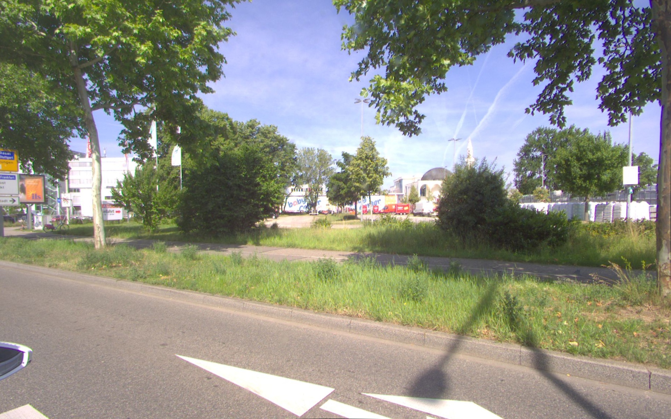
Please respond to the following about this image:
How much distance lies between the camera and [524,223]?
11.6m

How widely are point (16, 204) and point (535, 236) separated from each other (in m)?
25.1

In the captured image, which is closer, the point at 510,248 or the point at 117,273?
the point at 117,273

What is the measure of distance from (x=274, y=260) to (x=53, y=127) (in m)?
17.3

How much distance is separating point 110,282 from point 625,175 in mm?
30887

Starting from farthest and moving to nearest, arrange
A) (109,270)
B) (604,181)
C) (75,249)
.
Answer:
(604,181) → (75,249) → (109,270)

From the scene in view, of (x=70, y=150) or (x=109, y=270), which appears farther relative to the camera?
(x=70, y=150)

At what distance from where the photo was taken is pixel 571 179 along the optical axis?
92.9ft

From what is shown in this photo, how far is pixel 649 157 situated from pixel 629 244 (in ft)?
141

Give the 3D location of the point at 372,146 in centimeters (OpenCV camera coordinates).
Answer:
(249, -458, 2353)

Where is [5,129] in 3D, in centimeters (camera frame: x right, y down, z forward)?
(-1717, -434, 1780)

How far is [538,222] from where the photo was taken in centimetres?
1163

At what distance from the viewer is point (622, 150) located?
1091 inches

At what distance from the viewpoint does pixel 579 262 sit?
384 inches

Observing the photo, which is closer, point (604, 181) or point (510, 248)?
point (510, 248)

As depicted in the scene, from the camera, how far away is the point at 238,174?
19.1 m

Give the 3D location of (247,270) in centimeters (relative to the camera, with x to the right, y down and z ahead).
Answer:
(-216, 127, 841)

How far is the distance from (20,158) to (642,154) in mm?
59464

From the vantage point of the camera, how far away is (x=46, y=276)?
9153mm

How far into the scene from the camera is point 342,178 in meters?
38.6

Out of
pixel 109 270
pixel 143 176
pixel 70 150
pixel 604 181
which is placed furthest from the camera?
pixel 604 181

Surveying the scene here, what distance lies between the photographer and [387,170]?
23.8m

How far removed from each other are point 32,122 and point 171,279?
19.6m
